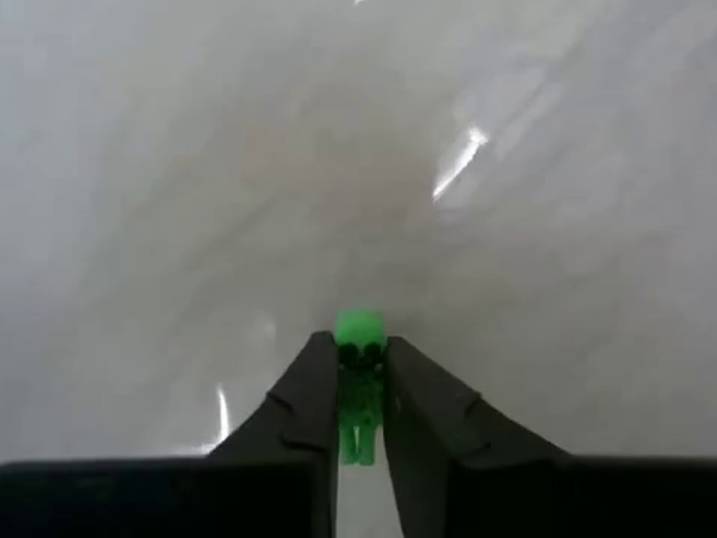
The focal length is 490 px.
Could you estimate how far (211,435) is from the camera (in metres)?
0.121

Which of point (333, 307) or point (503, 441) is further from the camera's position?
point (333, 307)

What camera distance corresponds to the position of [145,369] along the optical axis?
11.8cm

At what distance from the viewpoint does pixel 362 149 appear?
0.360 ft

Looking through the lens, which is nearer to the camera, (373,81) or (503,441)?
(503,441)

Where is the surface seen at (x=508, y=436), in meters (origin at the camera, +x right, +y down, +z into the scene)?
(0.019, 0.022, 0.065)

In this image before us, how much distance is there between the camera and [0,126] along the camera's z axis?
10.7 centimetres

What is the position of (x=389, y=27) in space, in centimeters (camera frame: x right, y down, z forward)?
(0.6, -5.2, 10.5)

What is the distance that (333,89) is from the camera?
0.352 ft

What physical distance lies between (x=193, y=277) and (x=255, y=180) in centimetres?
2.8

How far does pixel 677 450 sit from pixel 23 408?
0.165 meters

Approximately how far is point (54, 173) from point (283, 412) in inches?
3.37

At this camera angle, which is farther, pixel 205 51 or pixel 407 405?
pixel 205 51

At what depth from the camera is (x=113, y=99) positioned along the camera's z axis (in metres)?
0.107

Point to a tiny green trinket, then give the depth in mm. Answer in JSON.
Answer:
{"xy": [355, 372], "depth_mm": 101}

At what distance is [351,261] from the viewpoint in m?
0.114

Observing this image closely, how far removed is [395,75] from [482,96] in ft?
0.064

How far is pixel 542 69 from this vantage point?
0.353 feet
